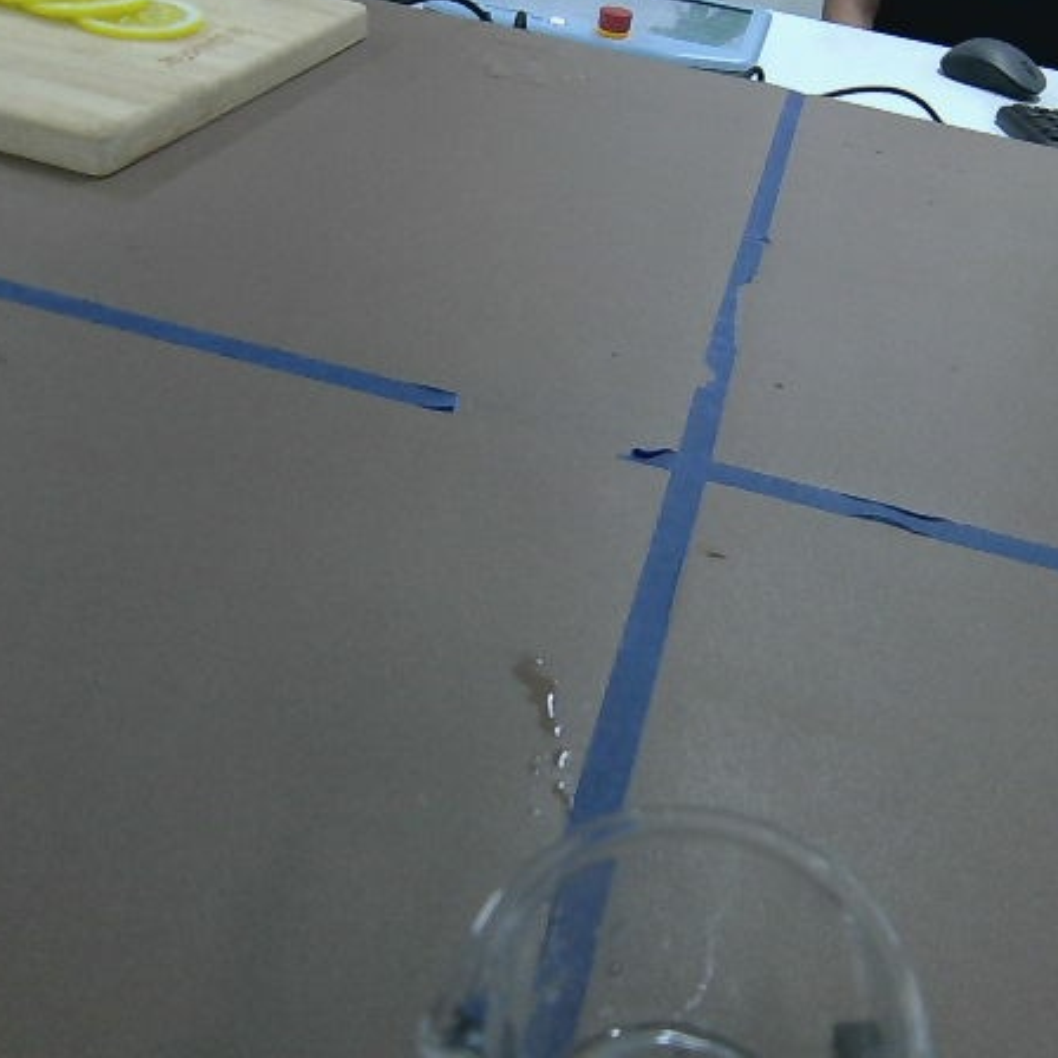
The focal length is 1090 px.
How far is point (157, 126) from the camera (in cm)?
42.5
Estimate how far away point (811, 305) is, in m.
0.410
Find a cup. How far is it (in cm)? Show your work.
Position in the image: (681, 929)
Edge pixels: (471, 932), (891, 932)
Size in the image = 891 - 471 = 420 px
True size ≈ 7.8 cm
Distance = focal length × true size / size in the image = 1090 × 7.8 / 420 = 20.2 cm
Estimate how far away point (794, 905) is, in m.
0.201
